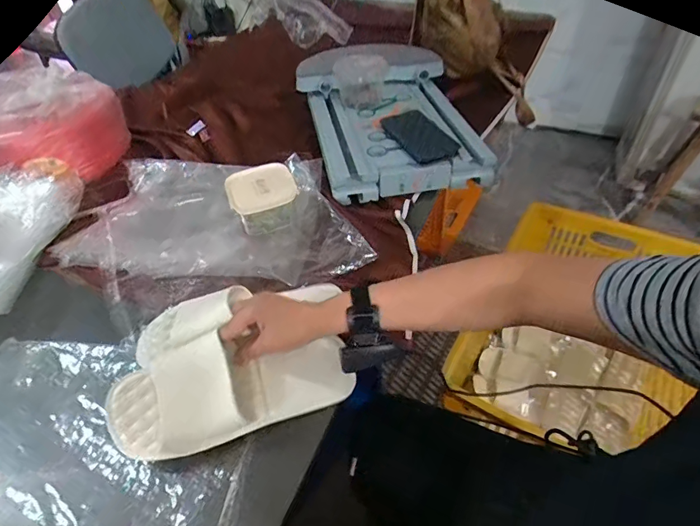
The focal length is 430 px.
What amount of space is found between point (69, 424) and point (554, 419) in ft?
3.65

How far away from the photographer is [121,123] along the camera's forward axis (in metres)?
1.02

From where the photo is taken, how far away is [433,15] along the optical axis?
1.26 m

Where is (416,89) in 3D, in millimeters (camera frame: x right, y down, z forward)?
(168, -435, 1077)

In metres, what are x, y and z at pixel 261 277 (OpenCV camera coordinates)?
(-0.137, 0.022, 0.668)

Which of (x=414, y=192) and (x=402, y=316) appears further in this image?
(x=414, y=192)

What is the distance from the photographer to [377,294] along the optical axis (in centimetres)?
48.1

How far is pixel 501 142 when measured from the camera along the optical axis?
2.50 m

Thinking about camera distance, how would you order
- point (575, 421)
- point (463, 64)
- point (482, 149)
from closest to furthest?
point (482, 149), point (575, 421), point (463, 64)

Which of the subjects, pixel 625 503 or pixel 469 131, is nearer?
pixel 625 503

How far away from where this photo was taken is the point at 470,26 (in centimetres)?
115.4

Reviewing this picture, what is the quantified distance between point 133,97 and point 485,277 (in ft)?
3.93

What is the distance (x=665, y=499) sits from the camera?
60.9cm

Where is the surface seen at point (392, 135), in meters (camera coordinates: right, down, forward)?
(0.084, -0.250, 0.843)

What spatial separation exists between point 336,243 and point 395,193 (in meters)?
0.17

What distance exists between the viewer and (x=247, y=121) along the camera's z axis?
111.0cm

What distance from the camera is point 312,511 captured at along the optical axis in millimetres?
735

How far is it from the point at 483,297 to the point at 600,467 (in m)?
0.42

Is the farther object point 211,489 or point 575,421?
point 575,421

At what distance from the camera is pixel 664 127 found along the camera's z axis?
184.1 centimetres

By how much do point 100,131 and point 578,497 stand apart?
114.7 centimetres

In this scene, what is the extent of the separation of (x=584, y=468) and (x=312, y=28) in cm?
148.7

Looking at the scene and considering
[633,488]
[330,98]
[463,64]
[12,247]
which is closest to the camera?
[633,488]
